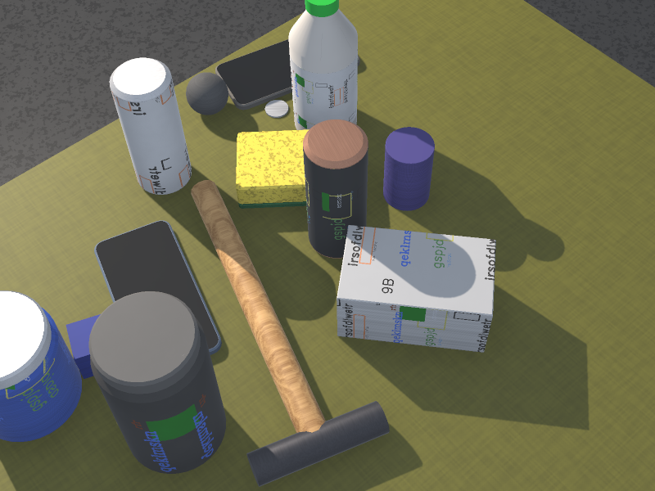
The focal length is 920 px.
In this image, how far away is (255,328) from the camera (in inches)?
30.35

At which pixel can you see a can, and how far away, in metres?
(335,183), 0.743 metres

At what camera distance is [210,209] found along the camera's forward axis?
84.0 cm

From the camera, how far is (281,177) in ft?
2.793

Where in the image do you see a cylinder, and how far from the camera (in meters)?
[408,168], 0.814 meters

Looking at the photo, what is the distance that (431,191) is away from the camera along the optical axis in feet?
2.880

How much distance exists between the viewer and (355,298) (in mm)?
738

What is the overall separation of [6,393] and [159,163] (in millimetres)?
263

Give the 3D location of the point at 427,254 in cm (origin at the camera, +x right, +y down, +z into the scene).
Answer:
(8.3, 0.8, 76.1)

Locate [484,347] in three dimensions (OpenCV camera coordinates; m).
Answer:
(0.131, 0.085, 0.768)

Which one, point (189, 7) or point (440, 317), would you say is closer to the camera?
point (440, 317)

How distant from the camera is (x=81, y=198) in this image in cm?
88.2

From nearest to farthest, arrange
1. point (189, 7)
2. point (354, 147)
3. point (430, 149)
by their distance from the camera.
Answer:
point (354, 147) < point (430, 149) < point (189, 7)

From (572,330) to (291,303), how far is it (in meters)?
0.244

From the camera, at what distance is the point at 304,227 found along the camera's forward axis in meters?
0.857

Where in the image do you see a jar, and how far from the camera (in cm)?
[159, 380], 60.0 cm

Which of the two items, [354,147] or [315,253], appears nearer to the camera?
[354,147]

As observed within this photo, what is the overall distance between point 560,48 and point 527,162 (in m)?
0.169

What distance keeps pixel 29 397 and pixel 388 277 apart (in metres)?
0.293

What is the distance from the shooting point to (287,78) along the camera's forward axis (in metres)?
0.958
